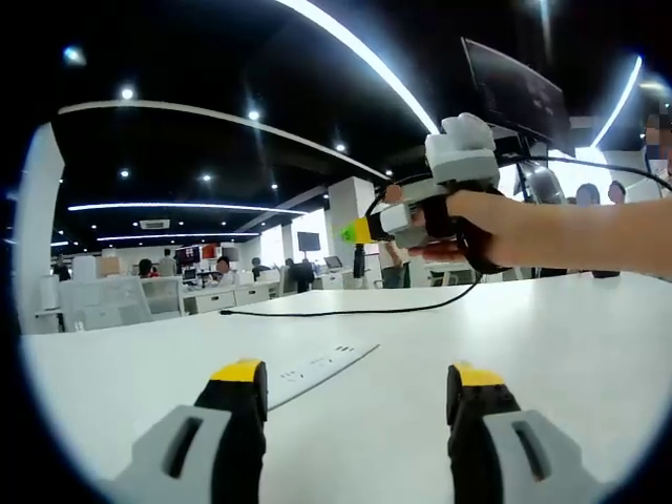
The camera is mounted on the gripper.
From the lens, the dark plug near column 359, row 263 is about 27 centimeters away.
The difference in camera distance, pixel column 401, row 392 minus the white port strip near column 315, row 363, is -7 centimeters.
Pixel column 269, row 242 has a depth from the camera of 605 centimeters.
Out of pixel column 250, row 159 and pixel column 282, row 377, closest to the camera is pixel column 282, row 377.
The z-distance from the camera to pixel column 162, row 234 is 452 centimeters.
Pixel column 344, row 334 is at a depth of 34 centimeters.
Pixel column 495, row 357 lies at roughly 17 centimeters from the camera.
